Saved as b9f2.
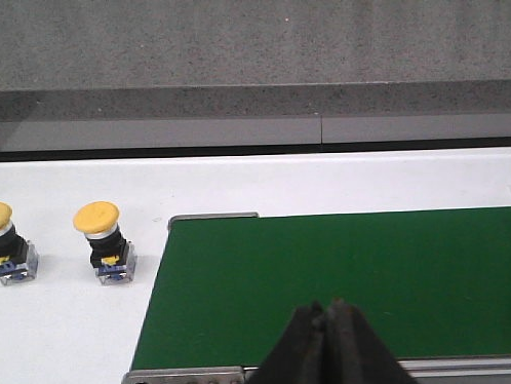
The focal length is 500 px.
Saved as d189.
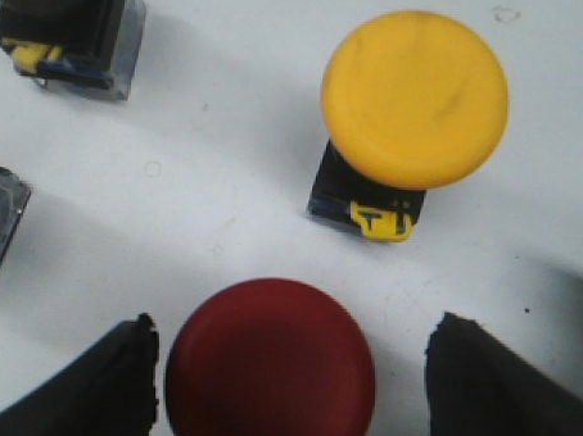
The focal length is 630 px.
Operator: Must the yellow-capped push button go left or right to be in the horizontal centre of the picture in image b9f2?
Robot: right
